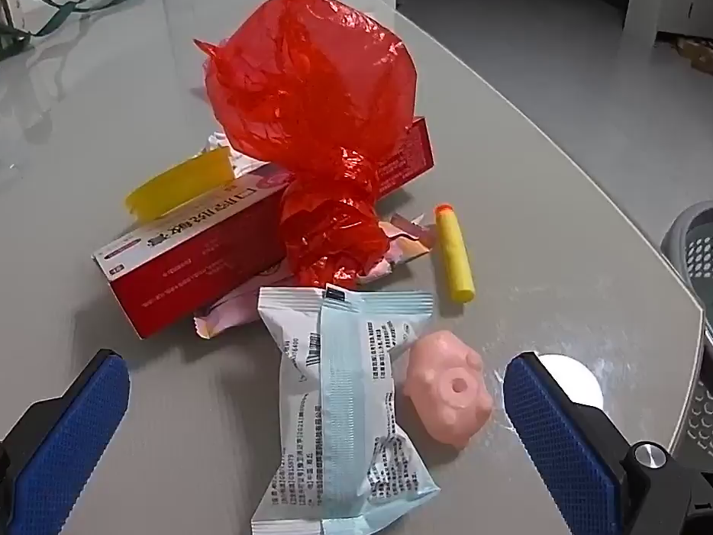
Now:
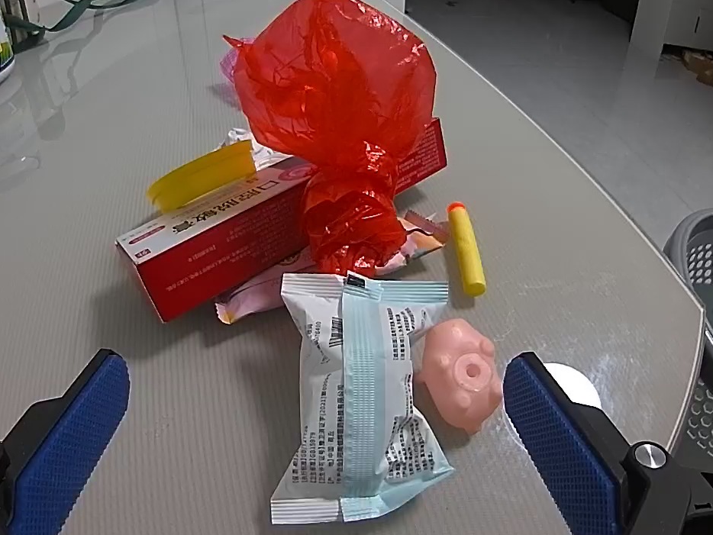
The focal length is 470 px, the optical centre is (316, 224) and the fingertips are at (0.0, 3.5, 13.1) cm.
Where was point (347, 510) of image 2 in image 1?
[329, 531]
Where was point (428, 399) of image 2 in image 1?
[413, 415]
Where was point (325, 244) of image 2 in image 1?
[303, 256]
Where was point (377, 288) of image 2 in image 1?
[358, 300]
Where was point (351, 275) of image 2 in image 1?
[330, 288]
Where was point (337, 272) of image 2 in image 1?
[316, 285]
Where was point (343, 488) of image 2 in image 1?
[324, 510]
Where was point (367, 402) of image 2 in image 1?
[346, 423]
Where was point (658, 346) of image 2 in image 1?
[656, 349]
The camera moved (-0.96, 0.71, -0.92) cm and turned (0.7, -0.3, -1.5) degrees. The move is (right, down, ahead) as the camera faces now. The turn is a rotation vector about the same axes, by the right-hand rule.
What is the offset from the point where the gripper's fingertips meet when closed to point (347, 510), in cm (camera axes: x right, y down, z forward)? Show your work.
Same point in image 1: (329, 531)
Lens distortion: too large to triangulate
Depth by eye ≈ 16.1 cm
Right of the camera ≈ 1.2 cm
Down from the camera ≈ 11.3 cm
Offset = (right, down, depth) - fingertips = (1.2, 11.3, 16.1) - (0.0, 3.5, 13.1) = (1.2, 7.8, 3.0) cm
If I closed now, would that point be between the fingertips? no
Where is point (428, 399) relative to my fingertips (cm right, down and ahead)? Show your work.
Same point in image 1: (413, 415)
Lens distortion: large, but it has little effect on this depth
Without the rotation = (413, 415) rotated by (-0.7, 0.3, 1.5) degrees = (411, 424)
Shift in y = 424 - 399 = 25 px
Pixels from centre = 424 - 224 = 200 px
Depth = (focal length × move down - pixels from centre × move ahead) / shift = (470 × 0.71 - 200 × (-0.92)) / 25 = (333.7 - (-184)) / 25 = 517.7 / 25 = 20.7 cm
Right of the camera ≈ 5.3 cm
Down from the camera ≈ 8.3 cm
Offset = (right, down, depth) - fingertips = (5.3, 8.3, 20.7) - (0.0, 3.5, 13.1) = (5.3, 4.8, 7.6) cm
If I closed now, would that point be between the fingertips? no
